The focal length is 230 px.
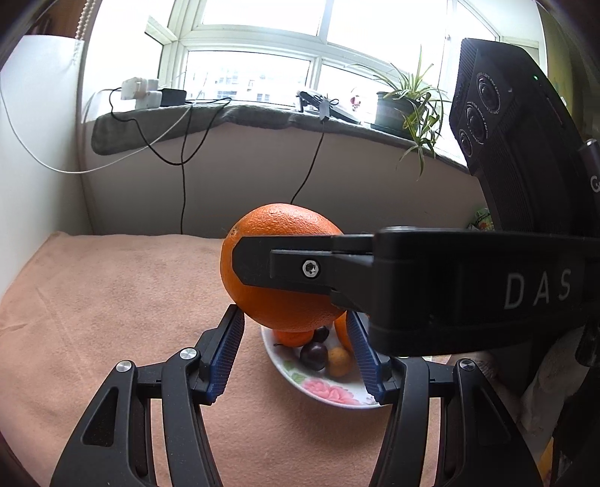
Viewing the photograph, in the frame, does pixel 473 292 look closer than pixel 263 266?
Yes

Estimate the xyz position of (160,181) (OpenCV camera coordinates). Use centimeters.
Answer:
(-26.8, -13.5, 38.8)

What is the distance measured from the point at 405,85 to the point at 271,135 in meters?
0.436

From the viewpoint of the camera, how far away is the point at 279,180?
44.8 cm

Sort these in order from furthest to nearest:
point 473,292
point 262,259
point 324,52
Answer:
point 324,52 > point 262,259 > point 473,292

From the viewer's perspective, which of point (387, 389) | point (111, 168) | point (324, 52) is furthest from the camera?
point (324, 52)

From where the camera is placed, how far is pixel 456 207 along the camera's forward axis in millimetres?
629

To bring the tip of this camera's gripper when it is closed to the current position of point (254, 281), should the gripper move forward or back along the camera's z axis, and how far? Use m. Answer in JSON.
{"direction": "back", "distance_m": 0.046}

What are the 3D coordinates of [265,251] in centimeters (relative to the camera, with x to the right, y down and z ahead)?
(-1.0, 0.1, 8.1)

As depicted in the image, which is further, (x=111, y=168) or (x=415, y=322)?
(x=111, y=168)

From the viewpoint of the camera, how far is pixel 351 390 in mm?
161

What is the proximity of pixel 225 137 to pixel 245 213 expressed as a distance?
0.162 meters

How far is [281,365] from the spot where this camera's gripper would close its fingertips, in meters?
0.065

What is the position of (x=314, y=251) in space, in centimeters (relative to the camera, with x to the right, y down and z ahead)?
(0.6, 0.1, 6.8)

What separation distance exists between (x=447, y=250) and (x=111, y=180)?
547mm

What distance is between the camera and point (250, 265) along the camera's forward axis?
85 mm

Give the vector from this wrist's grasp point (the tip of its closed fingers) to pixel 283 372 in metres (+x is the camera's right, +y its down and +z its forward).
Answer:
(-0.009, 0.059, 0.026)

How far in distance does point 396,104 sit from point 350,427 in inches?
24.70

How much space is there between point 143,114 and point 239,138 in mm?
204

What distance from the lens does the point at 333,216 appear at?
20.71 inches

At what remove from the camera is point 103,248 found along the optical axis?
26.2 cm

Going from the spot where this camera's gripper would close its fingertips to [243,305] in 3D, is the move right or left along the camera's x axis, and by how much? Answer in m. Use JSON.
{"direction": "left", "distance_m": 0.024}

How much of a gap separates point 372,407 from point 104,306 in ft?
0.942

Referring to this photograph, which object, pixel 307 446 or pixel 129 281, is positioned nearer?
pixel 307 446

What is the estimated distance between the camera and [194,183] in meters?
0.409

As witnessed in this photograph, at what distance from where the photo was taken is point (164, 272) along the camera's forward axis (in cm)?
25.7

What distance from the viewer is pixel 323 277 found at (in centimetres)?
6.3
